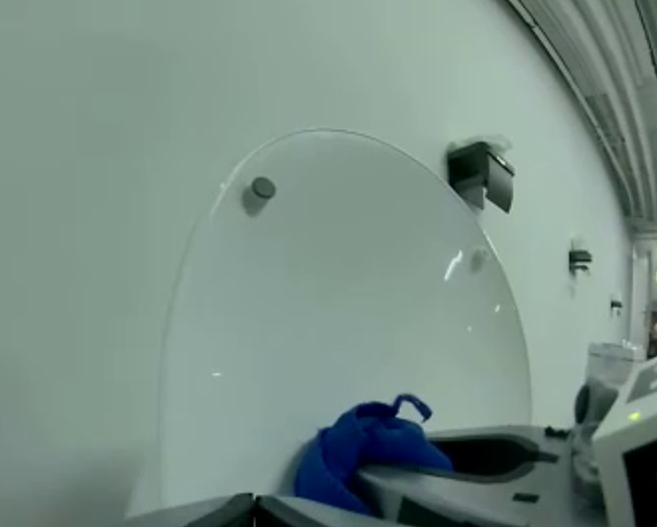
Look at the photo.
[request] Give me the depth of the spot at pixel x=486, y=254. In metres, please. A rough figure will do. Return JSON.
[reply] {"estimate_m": 0.33}
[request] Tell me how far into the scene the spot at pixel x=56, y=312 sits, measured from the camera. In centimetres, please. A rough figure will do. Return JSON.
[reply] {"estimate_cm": 29}
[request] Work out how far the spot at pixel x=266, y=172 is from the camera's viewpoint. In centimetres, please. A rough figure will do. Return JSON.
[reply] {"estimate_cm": 20}
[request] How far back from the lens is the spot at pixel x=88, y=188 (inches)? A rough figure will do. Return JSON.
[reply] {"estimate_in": 13}
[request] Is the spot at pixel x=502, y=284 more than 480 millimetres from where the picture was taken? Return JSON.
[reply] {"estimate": false}
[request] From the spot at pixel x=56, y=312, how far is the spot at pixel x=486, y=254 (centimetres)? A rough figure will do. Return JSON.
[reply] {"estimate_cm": 53}
